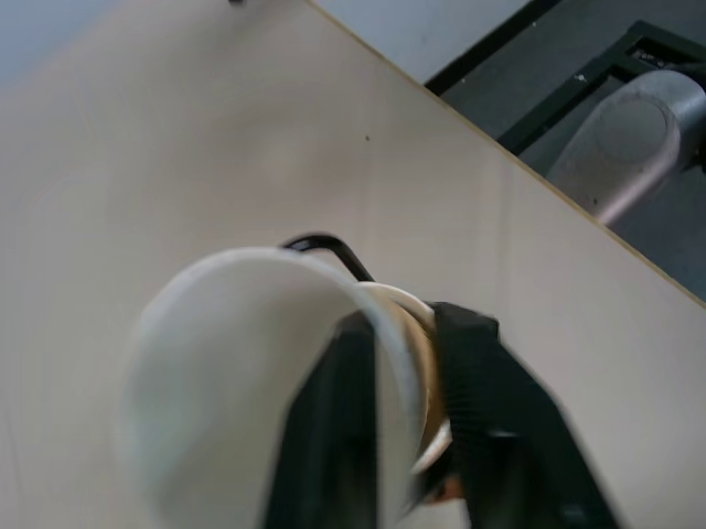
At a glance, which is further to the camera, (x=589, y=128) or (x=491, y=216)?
(x=589, y=128)

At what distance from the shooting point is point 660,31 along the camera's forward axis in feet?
2.826

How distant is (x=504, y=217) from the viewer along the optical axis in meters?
0.248

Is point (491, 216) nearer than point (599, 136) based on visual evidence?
Yes

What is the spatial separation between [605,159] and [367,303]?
0.394m

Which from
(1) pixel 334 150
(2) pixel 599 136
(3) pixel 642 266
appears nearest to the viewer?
(3) pixel 642 266

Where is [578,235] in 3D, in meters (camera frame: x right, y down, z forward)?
(0.122, -0.017, 0.235)

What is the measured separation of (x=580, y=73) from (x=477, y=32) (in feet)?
0.764

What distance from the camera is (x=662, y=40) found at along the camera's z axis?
861 millimetres

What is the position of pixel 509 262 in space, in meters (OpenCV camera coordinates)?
(0.085, -0.002, 0.240)

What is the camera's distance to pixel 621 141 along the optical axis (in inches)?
15.05

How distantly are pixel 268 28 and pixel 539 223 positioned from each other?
257mm

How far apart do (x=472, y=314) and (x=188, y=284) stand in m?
0.062

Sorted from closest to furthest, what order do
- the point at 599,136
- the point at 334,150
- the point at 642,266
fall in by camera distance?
the point at 642,266 < the point at 334,150 < the point at 599,136

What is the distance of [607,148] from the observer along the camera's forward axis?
0.392 meters

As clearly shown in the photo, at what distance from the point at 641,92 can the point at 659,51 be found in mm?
685

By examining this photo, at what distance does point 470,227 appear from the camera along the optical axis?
0.250m

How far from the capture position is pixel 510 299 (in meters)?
0.234

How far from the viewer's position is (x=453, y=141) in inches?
10.50

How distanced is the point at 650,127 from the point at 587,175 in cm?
6.2

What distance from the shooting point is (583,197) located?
1.337ft

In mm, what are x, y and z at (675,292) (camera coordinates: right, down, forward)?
(161, 13, 216)

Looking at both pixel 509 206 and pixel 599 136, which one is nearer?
pixel 509 206
